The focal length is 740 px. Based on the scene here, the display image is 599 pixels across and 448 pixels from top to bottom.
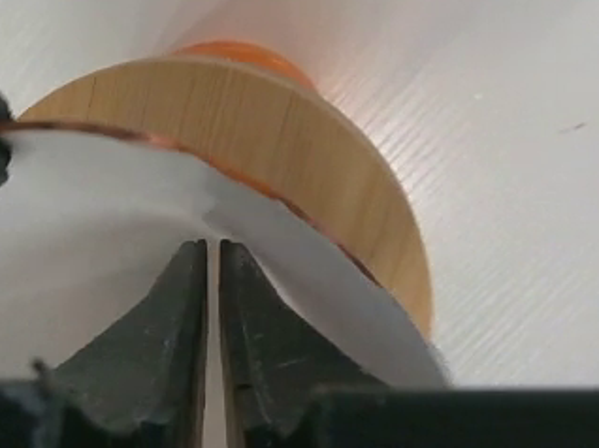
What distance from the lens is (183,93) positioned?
0.578 feet

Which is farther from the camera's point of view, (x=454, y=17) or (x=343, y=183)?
(x=454, y=17)

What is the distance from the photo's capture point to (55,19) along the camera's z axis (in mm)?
293

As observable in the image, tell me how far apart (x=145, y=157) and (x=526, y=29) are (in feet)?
0.766

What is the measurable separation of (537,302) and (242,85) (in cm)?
21.6

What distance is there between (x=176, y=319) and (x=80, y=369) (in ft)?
0.064

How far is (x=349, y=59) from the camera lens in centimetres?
30.5

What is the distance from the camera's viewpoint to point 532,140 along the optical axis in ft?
1.049

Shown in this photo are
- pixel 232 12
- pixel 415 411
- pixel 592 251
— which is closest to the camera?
pixel 415 411

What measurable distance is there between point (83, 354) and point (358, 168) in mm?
109

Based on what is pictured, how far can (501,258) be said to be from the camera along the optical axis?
33.7 cm

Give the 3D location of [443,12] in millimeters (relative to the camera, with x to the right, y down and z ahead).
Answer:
(58, -86, 300)

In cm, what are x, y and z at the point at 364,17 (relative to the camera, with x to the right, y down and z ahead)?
(2.6, -8.4, 29.9)

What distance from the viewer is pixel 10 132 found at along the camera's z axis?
0.337 ft

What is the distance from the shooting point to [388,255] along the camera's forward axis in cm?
18.5

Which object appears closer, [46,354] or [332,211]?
[46,354]

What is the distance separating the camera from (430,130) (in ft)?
1.038

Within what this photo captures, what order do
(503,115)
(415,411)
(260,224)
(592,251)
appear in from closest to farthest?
(415,411) → (260,224) → (503,115) → (592,251)

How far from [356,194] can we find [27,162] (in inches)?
3.57

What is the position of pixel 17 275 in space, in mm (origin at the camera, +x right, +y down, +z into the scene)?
(-52, 10, 131)

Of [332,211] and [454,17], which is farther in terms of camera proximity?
[454,17]

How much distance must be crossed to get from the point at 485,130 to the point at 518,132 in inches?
0.56

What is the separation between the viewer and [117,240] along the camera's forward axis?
135 mm
